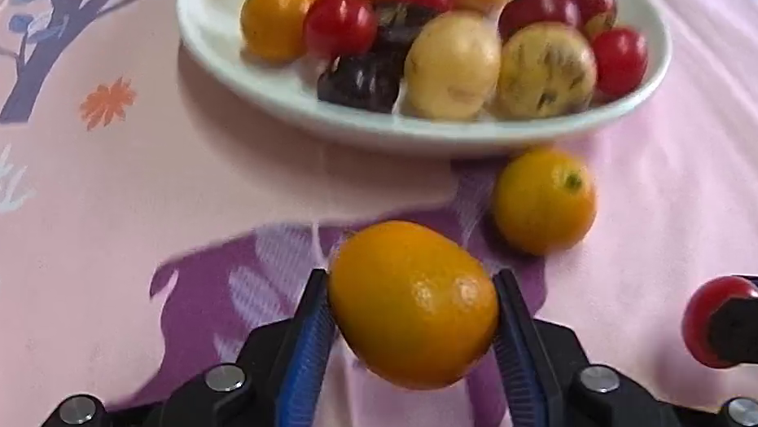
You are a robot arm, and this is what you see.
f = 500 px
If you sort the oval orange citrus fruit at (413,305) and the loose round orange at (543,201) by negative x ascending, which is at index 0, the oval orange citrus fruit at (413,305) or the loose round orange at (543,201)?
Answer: The loose round orange
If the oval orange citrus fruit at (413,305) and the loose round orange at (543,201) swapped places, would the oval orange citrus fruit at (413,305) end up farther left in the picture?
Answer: No
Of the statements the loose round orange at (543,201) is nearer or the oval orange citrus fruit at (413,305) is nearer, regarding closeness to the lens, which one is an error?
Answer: The loose round orange is nearer
